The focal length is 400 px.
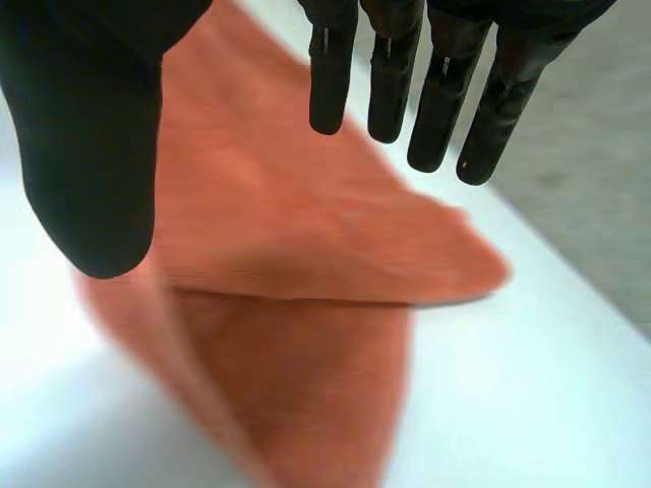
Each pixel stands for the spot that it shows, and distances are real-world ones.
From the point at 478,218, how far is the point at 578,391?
0.250 m

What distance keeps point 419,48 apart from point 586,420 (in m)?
0.601

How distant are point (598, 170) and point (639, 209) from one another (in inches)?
2.97

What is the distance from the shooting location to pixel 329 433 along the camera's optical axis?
31.2 centimetres

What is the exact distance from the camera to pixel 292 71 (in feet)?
1.946

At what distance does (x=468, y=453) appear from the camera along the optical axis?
344 millimetres

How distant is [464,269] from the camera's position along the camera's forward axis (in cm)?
49.0

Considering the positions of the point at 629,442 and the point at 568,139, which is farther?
the point at 568,139

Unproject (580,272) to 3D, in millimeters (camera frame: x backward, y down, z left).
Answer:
(-613, 50, -399)

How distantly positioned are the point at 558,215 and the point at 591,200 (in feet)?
0.155

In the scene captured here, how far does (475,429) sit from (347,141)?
37.1 centimetres

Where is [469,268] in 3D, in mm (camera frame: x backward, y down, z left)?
(-495, 35, -182)

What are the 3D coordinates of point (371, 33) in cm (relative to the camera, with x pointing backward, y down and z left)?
(-73.7, -38.4, -9.2)

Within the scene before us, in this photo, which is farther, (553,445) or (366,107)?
(366,107)

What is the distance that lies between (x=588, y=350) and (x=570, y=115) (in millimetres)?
331

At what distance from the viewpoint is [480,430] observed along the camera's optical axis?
363 millimetres

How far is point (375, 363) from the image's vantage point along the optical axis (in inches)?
14.27

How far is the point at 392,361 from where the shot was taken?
0.370 meters

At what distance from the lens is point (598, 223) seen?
23.06 inches

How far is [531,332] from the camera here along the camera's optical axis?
474mm
